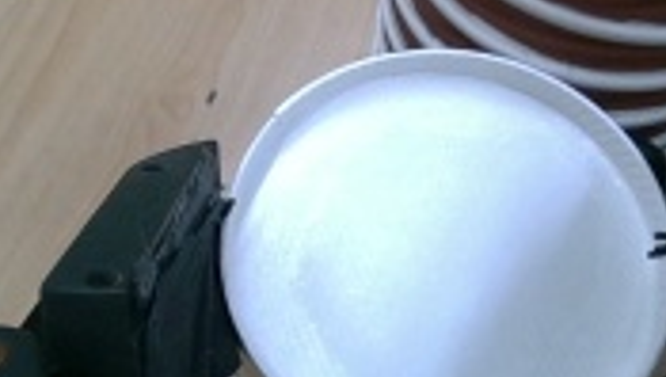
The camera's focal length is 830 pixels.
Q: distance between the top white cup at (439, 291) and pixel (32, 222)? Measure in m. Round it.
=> About 0.23 m.
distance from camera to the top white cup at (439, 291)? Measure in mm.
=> About 92 mm.
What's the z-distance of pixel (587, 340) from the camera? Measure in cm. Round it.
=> About 9 cm.
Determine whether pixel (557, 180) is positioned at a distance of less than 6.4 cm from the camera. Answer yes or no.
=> No.
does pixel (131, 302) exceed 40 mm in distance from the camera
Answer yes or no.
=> Yes.
